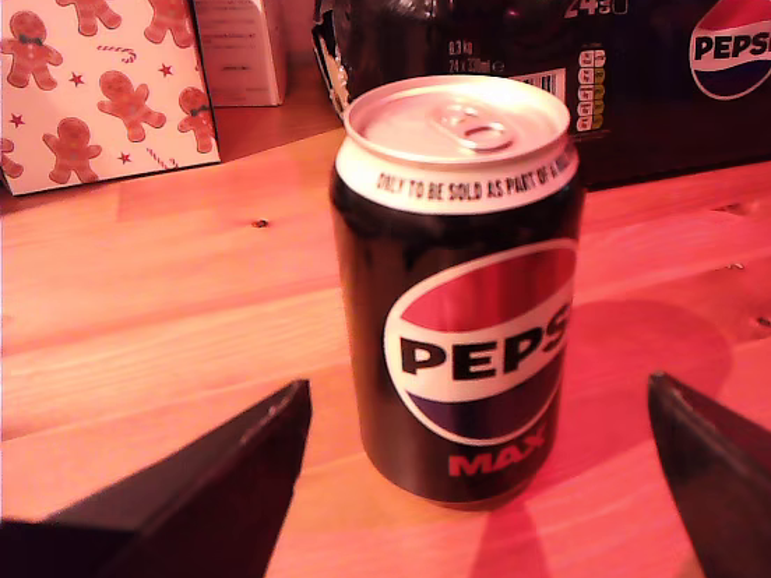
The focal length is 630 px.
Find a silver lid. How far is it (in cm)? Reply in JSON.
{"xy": [461, 120], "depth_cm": 15.1}
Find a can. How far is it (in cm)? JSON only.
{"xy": [457, 193], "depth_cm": 13.3}
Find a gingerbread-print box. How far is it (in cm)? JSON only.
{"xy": [104, 102], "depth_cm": 34.5}
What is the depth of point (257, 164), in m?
0.390
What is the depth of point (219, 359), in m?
0.247
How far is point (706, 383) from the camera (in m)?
0.235
